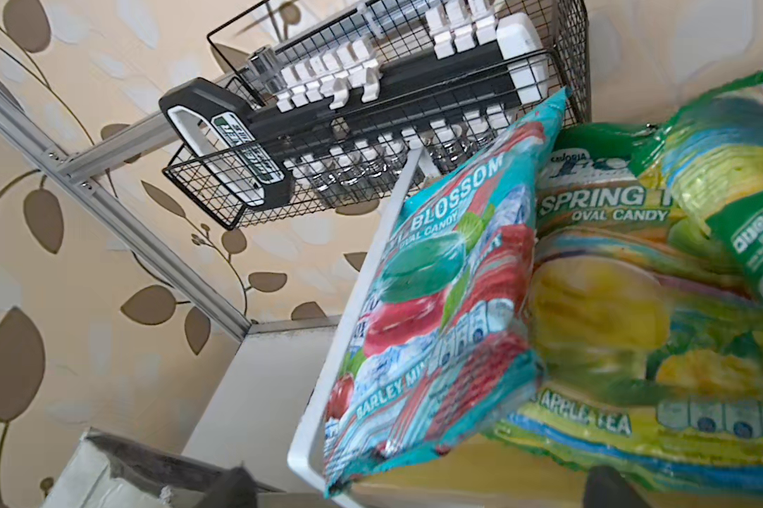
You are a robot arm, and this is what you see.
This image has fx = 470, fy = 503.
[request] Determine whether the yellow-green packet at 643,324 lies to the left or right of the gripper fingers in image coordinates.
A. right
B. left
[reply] A. right
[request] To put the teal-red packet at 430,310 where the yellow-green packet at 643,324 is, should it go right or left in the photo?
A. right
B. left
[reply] A. right
